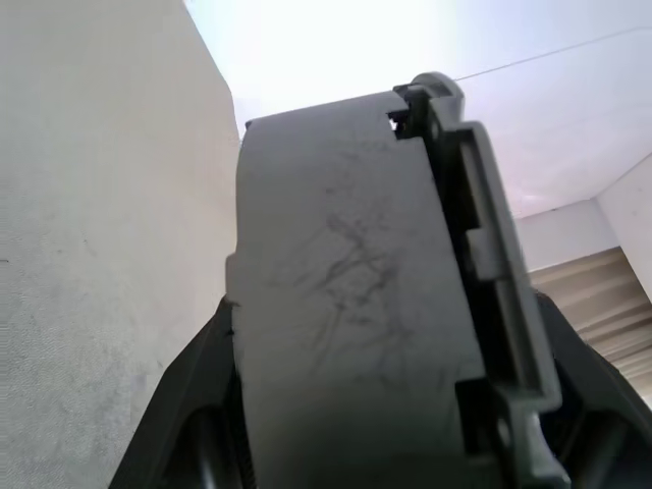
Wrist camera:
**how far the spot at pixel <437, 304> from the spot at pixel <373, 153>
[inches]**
Estimated: 1 in.

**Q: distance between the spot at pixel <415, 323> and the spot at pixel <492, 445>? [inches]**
1 in or so.

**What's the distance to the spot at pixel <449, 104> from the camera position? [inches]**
Roughly 3 in.

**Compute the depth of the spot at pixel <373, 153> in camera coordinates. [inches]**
I'd estimate 3 in.

